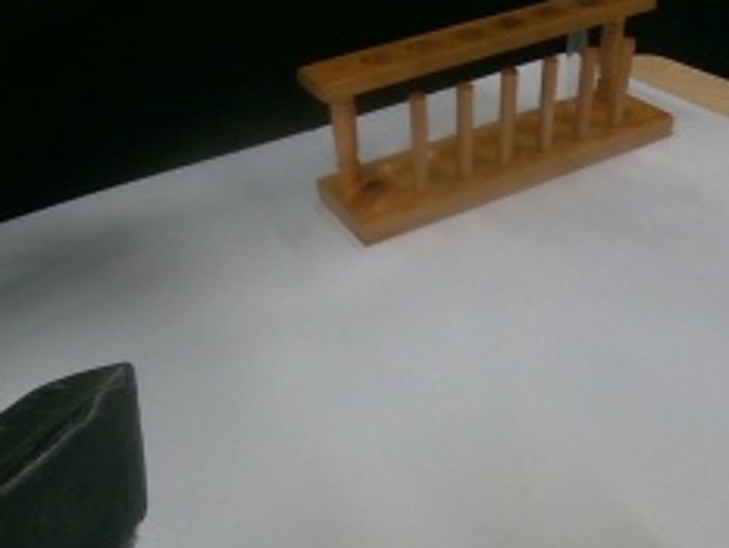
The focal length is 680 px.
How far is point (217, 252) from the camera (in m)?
0.405
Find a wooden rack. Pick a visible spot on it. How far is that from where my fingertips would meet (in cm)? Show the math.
Where the fingertips would meet: pixel (449, 405), depth ~ 11.2 cm
Wooden rack: pixel (417, 186), depth ~ 40.8 cm
Ahead = object depth - fingertip depth = 40.8 - 11.2 = 29.6 cm
Right of the fingertips ~ 0.5 cm
Down from the fingertips ~ -11.0 cm
Straight-line distance = sqrt(ahead**2 + right**2 + down**2) = sqrt(29.6**2 + 0.5**2 + (-11.0)**2) = 31.6 cm
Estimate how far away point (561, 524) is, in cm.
25.0
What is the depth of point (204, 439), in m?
0.295
